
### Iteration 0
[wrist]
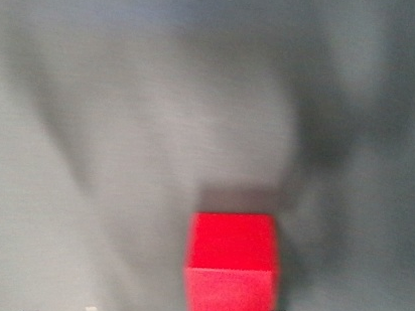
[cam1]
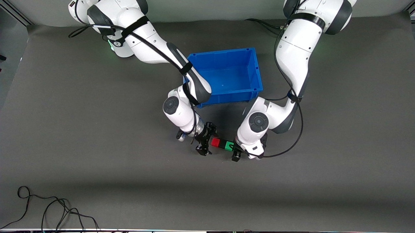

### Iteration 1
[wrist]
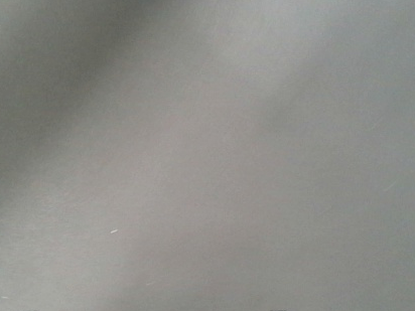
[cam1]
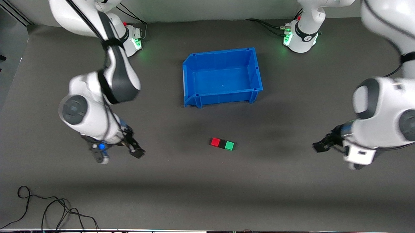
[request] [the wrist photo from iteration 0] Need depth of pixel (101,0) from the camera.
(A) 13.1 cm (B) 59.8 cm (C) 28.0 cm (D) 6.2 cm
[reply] A
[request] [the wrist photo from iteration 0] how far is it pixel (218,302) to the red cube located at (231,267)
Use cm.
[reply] 1.9 cm
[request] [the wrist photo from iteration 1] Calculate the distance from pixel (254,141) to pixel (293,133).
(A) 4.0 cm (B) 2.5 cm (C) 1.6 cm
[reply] A
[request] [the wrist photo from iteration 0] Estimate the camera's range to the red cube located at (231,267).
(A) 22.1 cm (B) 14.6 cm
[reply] B
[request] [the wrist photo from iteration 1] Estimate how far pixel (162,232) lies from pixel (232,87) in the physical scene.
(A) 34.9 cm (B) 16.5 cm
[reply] B
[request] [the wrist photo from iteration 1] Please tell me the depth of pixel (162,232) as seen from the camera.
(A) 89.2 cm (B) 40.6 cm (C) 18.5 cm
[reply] B
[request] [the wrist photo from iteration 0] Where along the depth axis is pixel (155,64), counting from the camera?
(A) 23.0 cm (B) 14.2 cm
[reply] B
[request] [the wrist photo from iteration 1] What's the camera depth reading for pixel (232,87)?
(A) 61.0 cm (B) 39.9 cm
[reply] B
